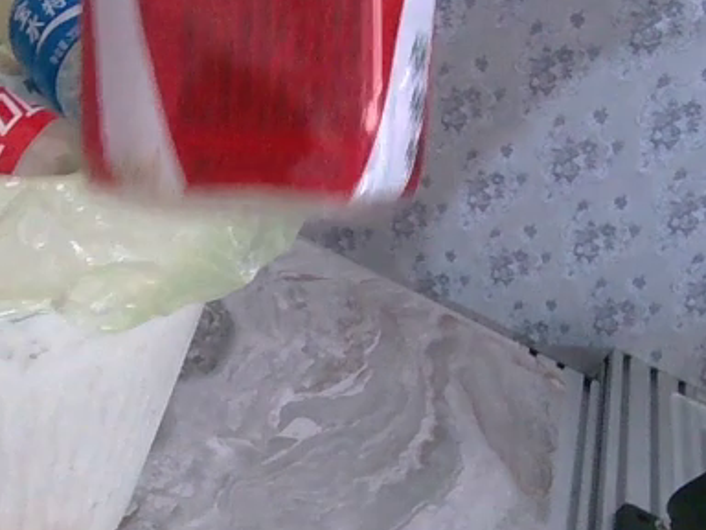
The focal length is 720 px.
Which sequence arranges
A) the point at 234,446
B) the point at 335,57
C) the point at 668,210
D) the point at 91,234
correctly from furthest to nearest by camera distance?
the point at 668,210 → the point at 234,446 → the point at 91,234 → the point at 335,57

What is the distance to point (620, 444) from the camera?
664 mm

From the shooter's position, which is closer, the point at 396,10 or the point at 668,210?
the point at 396,10

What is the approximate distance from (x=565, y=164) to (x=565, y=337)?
193 millimetres

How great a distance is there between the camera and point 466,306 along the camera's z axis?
0.813 m

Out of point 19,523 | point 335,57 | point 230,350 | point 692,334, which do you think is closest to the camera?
point 335,57

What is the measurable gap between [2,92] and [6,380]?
115 mm

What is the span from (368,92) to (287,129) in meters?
0.015

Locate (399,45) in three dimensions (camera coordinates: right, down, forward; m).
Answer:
(0.007, -0.037, 0.125)

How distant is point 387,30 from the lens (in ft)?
0.405

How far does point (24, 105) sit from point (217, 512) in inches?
11.76

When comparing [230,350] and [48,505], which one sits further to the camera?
[230,350]

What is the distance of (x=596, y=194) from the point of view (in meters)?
0.712

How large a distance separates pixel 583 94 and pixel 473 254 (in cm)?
19.3

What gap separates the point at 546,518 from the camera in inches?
22.27

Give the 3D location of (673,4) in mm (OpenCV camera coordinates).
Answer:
(256, -208, 620)

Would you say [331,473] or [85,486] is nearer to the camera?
[85,486]

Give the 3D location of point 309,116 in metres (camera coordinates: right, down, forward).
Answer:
(-0.007, -0.024, 0.121)

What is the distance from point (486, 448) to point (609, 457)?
12.3cm

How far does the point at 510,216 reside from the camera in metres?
0.749

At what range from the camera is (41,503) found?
1.009ft

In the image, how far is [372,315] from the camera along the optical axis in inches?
27.00

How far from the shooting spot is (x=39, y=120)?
0.275m
